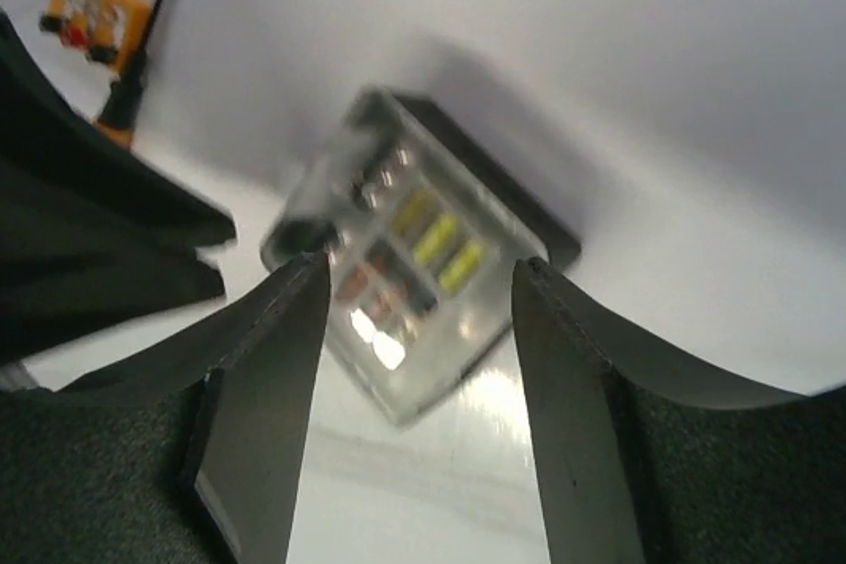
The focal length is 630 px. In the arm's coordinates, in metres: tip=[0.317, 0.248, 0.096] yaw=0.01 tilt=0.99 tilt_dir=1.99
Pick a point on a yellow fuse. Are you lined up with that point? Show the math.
Yellow fuse: pixel (467, 259)
Going straight down, the gripper lands at: (501, 250)
Gap right in the image ≈ -0.012 m
Gap up in the image ≈ -0.004 m
Image right, in the arm's axes = (cos(yaw), sin(yaw)) = (cos(0.01), sin(0.01)) = (1.000, 0.010)
Image up, in the arm's axes = (-sin(yaw), cos(yaw)) = (-0.010, 1.000)
Move = gap right · image right + gap up · image up = -0.012 · (1.000, 0.010) + (-0.004) · (-0.010, 1.000) = (-0.012, -0.004) m
New position = tip + move = (0.317, 0.248) + (-0.012, -0.004) = (0.305, 0.244) m
Distance to move = √((-0.012)² + (-0.004)²) = 0.013 m
Lined up (within 0.02 m)? 0.013 < 0.02, so yes
